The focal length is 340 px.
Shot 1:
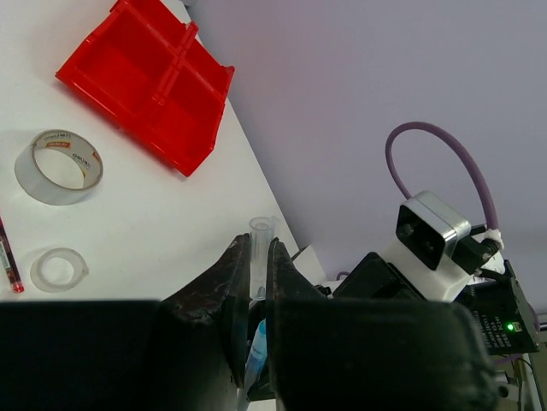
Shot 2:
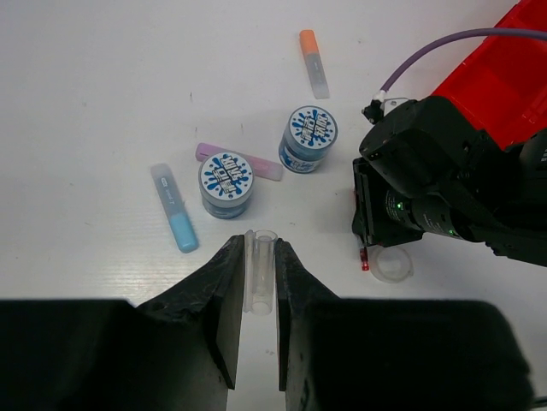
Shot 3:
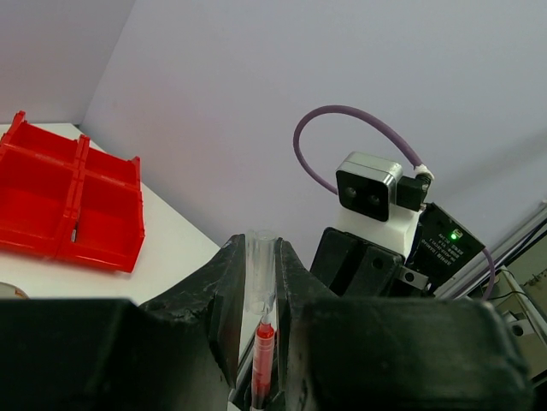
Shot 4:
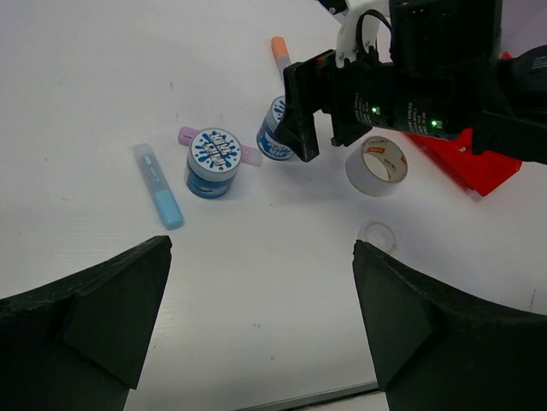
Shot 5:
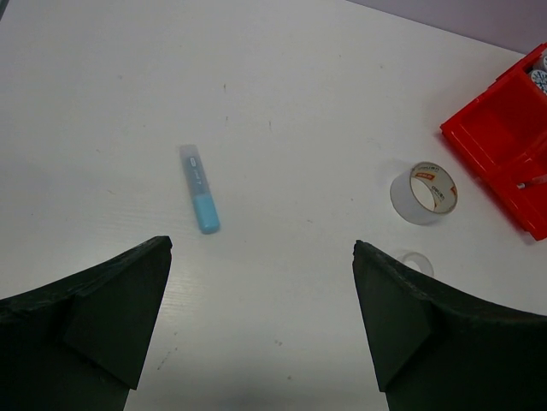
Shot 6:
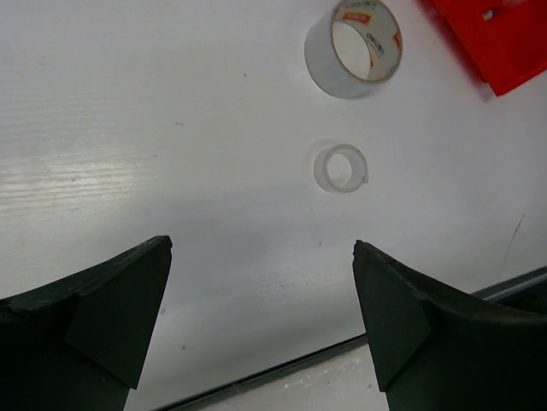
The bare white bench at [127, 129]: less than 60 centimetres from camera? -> Yes.
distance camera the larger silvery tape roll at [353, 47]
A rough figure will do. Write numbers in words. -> Thirty-five centimetres.
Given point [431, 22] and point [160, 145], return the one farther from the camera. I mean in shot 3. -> Point [160, 145].
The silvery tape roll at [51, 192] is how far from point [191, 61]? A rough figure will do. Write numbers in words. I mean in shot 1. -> Forty-nine centimetres.
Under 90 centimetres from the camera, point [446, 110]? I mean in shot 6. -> Yes.
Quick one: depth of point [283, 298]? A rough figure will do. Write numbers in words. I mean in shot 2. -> Eight centimetres.
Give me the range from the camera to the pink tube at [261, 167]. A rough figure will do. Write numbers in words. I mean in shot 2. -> Forty-five centimetres.
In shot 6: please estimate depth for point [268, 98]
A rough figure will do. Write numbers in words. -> Thirty-two centimetres.
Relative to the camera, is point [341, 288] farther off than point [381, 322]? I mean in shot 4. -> Yes.
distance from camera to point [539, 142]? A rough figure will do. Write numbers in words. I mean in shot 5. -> Fifty-two centimetres.
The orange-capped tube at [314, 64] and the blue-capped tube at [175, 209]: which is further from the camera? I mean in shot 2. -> The orange-capped tube.
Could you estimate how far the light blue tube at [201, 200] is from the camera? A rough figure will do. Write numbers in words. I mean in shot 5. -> Forty-one centimetres.
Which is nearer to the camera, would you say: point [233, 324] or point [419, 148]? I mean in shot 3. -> Point [233, 324].
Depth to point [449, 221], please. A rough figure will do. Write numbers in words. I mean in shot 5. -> Fifty-two centimetres.
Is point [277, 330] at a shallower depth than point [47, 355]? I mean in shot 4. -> No.
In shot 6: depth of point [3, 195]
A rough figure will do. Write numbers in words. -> Twenty-four centimetres.
